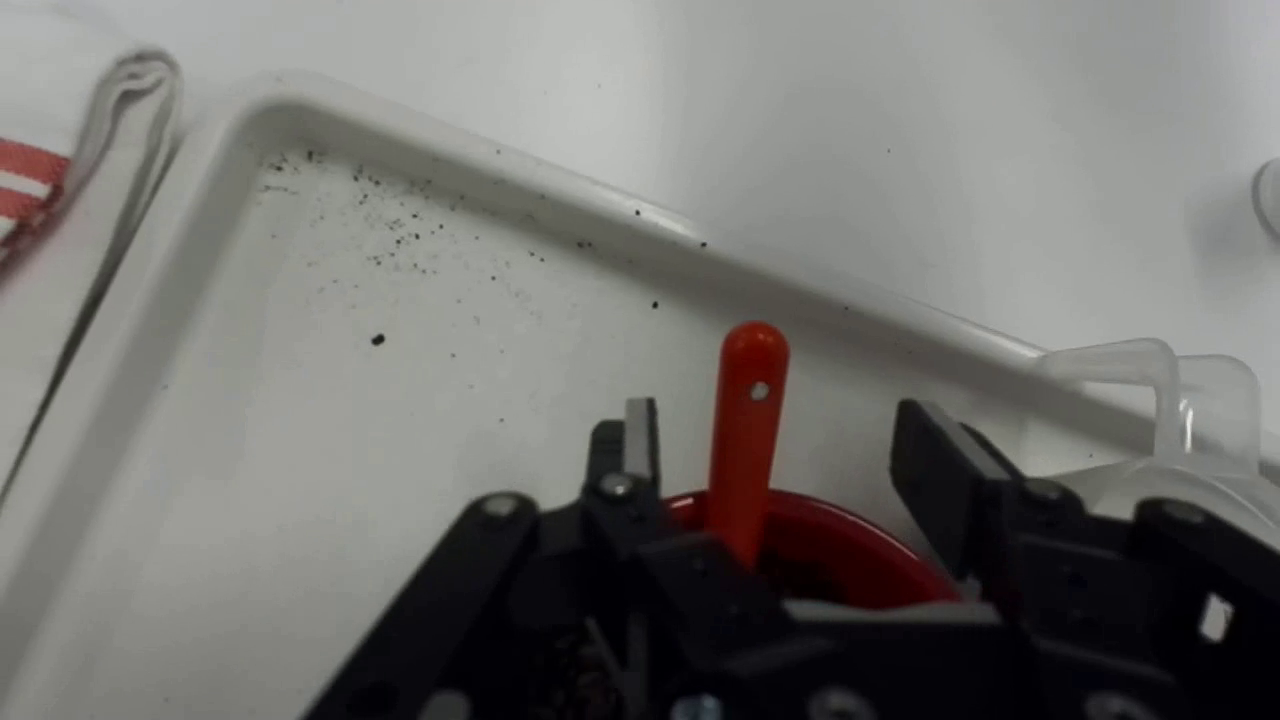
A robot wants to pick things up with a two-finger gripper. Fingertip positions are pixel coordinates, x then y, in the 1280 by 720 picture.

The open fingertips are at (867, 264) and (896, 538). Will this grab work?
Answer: No

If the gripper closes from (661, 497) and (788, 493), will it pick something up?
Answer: Yes

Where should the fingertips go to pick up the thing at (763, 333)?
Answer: [[659, 435], [795, 445]]

